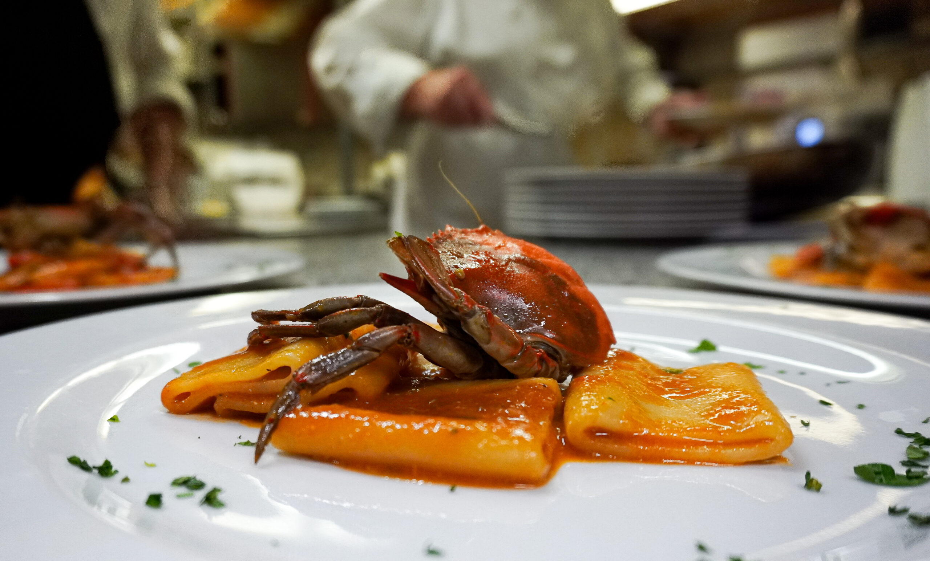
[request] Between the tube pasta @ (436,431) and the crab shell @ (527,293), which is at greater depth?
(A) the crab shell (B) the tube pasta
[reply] (A) the crab shell
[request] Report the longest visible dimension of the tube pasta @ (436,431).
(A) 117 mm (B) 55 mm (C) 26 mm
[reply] (B) 55 mm
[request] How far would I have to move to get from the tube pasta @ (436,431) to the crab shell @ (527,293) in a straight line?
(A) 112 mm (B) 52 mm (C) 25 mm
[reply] (B) 52 mm
